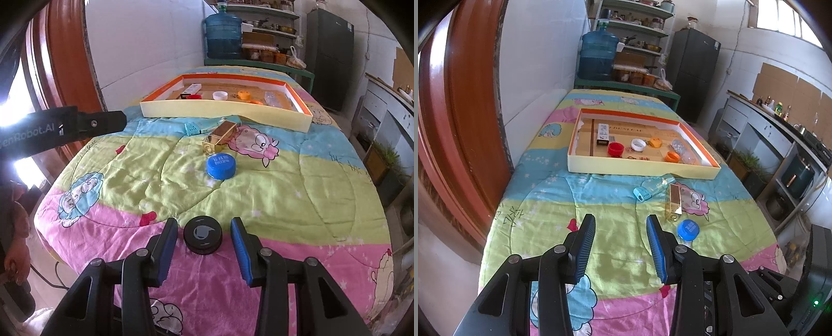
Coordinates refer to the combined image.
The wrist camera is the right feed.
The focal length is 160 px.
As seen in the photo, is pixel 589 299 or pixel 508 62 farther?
pixel 508 62

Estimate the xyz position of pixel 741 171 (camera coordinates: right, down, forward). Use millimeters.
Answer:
(1069, -53, 1144)

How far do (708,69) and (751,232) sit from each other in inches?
95.80

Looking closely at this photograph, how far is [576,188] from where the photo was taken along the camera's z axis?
0.230 metres

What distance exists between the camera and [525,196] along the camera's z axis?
0.653 feet

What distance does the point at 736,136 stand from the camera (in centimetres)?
128.7

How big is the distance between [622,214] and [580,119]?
302 mm

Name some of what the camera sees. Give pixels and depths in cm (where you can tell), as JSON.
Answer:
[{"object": "fridge", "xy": [693, 71], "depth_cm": 171.3}, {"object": "orange-rimmed cardboard tray", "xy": [641, 169], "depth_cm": 26.6}, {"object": "blue cap", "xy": [688, 229], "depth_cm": 19.4}, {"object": "clear bottle", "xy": [678, 147]}, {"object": "gold box", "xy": [675, 199], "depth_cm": 22.6}, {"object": "water jug", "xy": [599, 55]}]

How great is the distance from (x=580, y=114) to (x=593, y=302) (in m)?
0.406

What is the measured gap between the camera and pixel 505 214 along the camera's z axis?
16.7 cm

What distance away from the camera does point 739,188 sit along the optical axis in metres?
0.314

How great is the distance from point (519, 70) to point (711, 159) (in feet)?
1.412

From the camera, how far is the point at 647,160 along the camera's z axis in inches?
10.04

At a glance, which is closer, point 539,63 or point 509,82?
point 509,82

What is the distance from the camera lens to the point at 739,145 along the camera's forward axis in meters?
1.202

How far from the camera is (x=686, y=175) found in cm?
29.2

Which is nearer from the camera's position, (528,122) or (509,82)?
(509,82)

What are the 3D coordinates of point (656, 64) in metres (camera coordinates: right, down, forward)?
(0.514, -1.658, 1.877)
